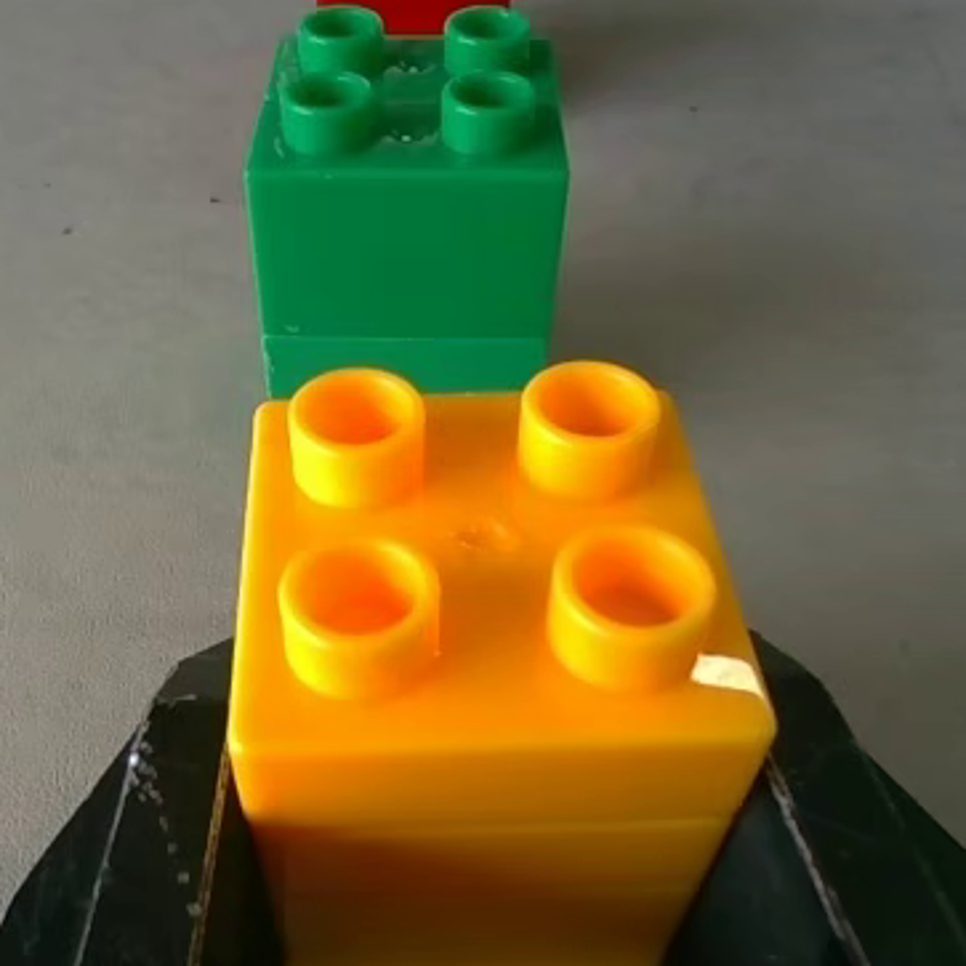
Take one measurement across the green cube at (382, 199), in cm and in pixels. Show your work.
Actual span: about 3.1 cm
Edges: (249, 203), (565, 194)
Span in pixels = sqrt((565 - 249)^2 + (203 - 194)^2) = 316 px
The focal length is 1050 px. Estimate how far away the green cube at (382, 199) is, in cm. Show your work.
Distance from the camera = focal length * actual span / span in pixels = 1050 * 3.1 / 316 = 10.3 cm
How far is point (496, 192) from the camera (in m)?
0.10
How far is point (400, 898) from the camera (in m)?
0.08
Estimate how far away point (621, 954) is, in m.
0.08
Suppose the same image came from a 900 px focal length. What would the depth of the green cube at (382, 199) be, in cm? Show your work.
Distance from the camera = focal length * actual span / span in pixels = 900 * 3.1 / 316 = 8.8 cm
